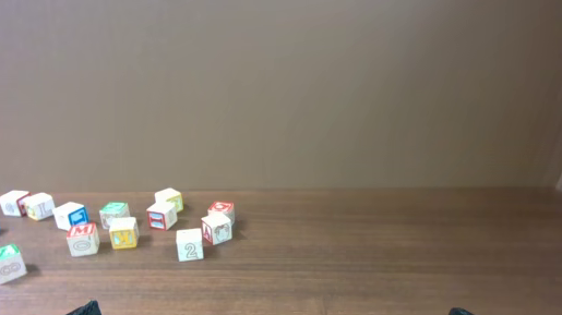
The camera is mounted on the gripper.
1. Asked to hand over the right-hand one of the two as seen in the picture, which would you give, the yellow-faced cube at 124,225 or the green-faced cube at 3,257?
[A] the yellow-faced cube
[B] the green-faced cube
[A] the yellow-faced cube
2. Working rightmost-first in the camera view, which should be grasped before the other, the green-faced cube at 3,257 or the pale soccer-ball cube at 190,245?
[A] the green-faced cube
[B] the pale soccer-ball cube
[B] the pale soccer-ball cube
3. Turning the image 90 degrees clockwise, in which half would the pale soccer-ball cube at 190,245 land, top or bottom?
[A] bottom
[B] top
[B] top
